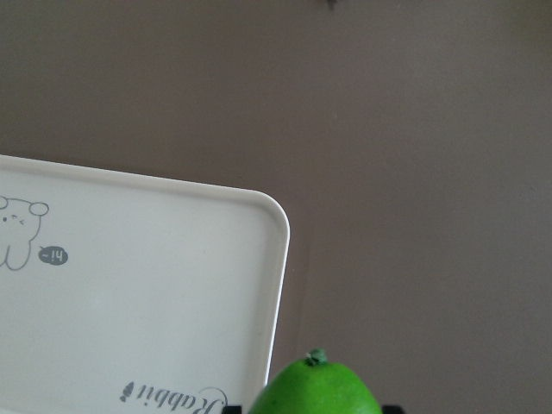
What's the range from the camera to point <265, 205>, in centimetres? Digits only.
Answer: 32.9
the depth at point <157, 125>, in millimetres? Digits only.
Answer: 357
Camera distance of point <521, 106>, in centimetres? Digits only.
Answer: 31.7
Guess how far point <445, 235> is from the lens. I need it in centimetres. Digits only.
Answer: 31.1
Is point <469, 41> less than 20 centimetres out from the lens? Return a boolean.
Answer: False
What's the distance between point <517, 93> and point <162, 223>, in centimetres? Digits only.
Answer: 31.0
